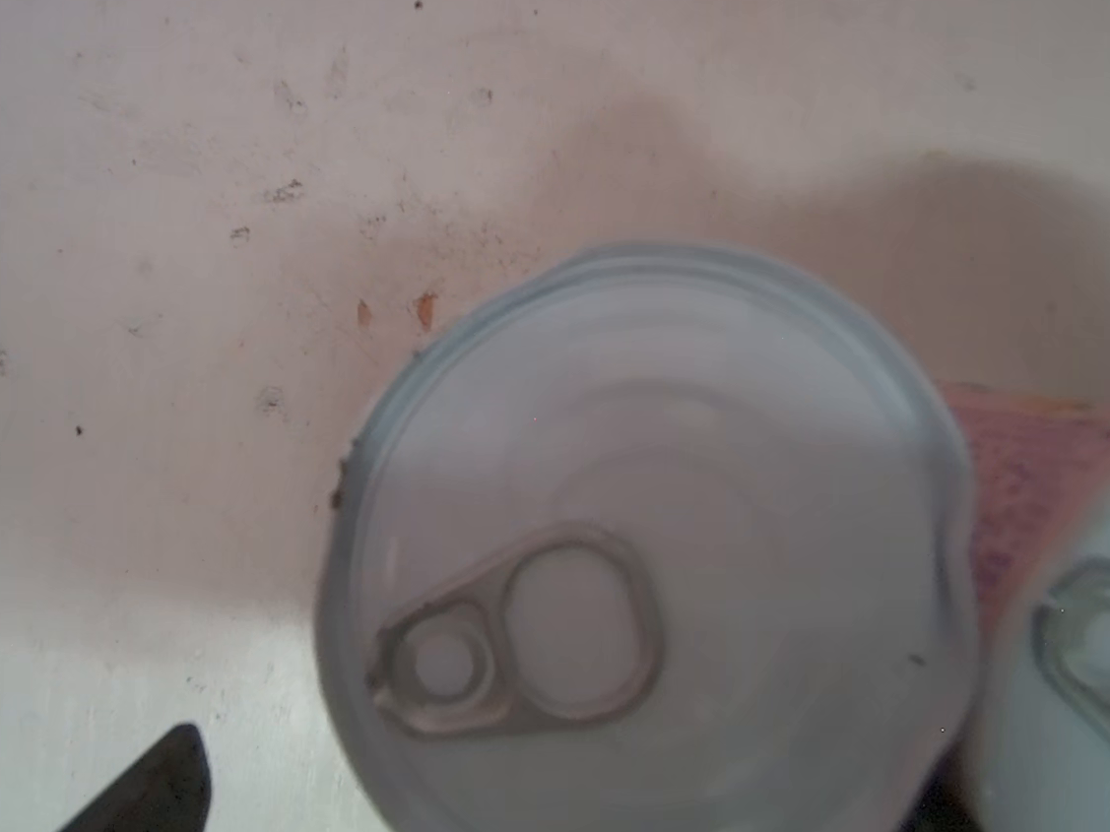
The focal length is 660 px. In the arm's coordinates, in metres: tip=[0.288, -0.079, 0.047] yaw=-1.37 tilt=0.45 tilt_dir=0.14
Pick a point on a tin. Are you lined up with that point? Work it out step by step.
Tin: pixel (644, 589)
Spot straight below the gripper: (505, 774)
Error right in the picture: about 0.014 m
Error up in the picture: about 0.031 m
Picture right, in the arm's axes = (cos(yaw), sin(yaw)) = (cos(-1.37), sin(-1.37)) = (0.199, -0.980)
Picture up, in the arm's axes = (-sin(yaw), cos(yaw)) = (0.980, 0.199)
Move = error right * picture right + error up * picture up = 0.014 * (0.199, -0.980) + 0.031 * (0.980, 0.199) = (0.033, -0.008) m
Target = tip + move = (0.288, -0.079) + (0.033, -0.008) = (0.321, -0.087) m
Length of the move = sqrt(0.033^2 + (-0.008)^2) = 0.034 m
Lined up (within 0.02 m)? 0.034 >= 0.02, so no
